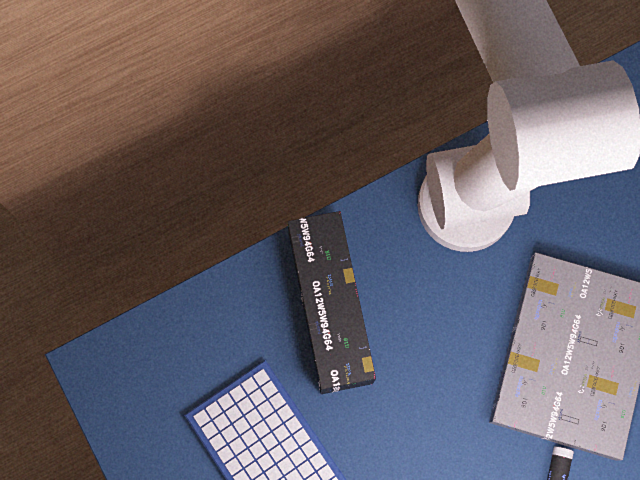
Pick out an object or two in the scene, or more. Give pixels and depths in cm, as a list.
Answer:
- box [572, 358]: 139.4 cm

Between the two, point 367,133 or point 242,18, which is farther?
point 367,133

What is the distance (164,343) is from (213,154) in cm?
80.6

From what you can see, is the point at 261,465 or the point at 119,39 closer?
the point at 261,465

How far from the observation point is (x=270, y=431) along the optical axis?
1.385m

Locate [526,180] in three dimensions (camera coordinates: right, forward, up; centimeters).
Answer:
(18.5, 93.6, 5.3)

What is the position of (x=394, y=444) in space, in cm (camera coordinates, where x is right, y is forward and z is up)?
(9.9, 139.7, -27.3)

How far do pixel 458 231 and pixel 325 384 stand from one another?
28.2 cm

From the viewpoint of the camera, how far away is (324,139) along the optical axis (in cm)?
237.3

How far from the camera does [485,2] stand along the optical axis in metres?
0.993

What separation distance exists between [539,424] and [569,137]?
57.1cm

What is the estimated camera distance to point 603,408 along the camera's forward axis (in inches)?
54.29

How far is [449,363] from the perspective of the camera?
1.423 m

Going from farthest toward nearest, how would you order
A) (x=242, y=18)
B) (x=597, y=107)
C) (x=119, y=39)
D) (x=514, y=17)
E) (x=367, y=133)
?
1. (x=367, y=133)
2. (x=242, y=18)
3. (x=119, y=39)
4. (x=514, y=17)
5. (x=597, y=107)

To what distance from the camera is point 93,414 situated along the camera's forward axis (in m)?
1.402

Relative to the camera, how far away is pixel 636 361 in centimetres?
139.4

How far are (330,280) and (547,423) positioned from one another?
34.1 centimetres

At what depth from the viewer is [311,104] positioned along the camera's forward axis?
2.195 m
